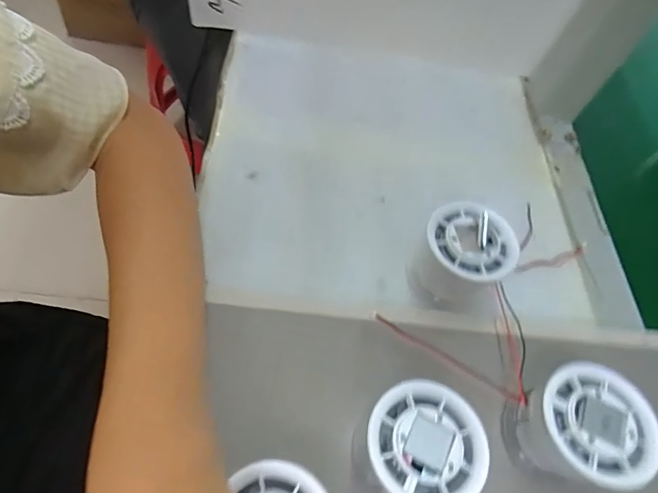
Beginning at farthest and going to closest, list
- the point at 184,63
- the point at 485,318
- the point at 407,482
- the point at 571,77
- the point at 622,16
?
the point at 184,63, the point at 571,77, the point at 622,16, the point at 485,318, the point at 407,482

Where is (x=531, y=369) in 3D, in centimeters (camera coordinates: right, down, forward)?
(13.2, 8.1, 30.5)

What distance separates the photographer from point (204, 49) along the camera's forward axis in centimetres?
78.7

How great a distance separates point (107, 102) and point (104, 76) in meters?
0.021

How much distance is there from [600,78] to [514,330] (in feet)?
0.820

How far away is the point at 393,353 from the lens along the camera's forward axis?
28.8 centimetres

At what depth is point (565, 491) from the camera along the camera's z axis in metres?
0.267

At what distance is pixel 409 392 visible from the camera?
23.2 cm

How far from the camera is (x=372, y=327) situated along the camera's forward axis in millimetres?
297

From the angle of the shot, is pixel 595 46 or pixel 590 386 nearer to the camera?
pixel 590 386

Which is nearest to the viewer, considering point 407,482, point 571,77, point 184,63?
point 407,482

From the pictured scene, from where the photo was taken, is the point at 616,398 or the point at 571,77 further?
the point at 571,77

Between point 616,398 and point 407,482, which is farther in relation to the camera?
point 616,398

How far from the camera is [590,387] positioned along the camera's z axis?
0.807ft

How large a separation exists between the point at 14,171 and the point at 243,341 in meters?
0.174

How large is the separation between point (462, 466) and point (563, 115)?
1.175 feet

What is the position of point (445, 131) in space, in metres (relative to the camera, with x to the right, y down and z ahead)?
(0.128, -0.129, 0.508)

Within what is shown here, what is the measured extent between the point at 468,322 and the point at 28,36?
1.041ft

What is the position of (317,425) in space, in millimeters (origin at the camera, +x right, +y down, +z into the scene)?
(-8, 105, 262)

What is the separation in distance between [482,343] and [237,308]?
167mm

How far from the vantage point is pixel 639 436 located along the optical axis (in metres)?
0.239

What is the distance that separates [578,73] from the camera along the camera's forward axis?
412 millimetres

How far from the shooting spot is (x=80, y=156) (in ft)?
0.830
